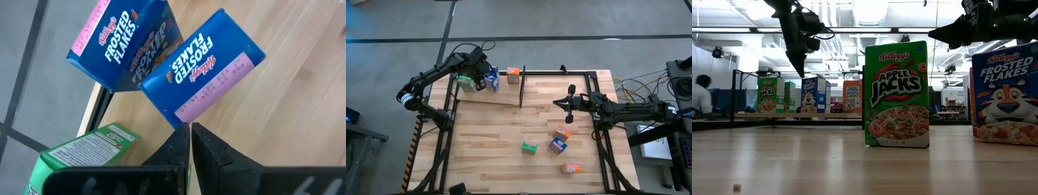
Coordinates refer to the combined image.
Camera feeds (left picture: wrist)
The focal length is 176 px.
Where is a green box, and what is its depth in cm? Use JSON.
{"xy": [86, 151], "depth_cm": 15.6}
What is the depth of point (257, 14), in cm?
21.2
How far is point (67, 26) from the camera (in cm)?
122.2
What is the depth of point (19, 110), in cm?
132.8
